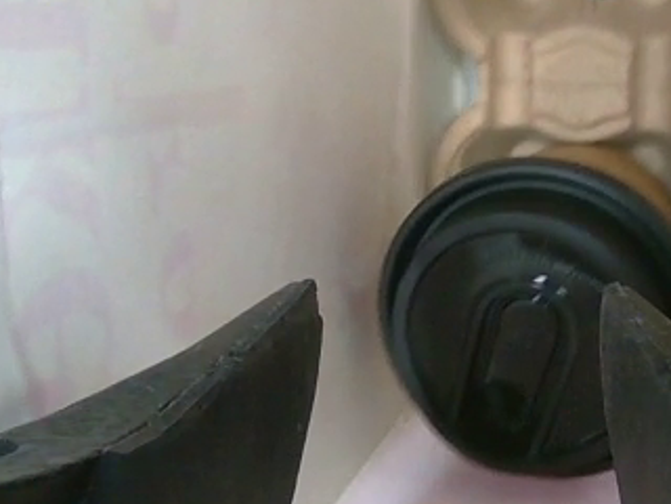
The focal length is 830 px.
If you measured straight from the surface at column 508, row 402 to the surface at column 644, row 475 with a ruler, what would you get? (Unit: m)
approx 0.093 meters
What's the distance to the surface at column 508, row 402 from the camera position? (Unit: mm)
That's 195 millimeters.
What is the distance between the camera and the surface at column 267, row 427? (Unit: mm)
Around 120 millimeters.
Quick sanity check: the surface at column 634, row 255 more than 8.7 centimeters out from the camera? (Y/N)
Y
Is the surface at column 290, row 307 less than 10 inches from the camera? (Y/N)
Y
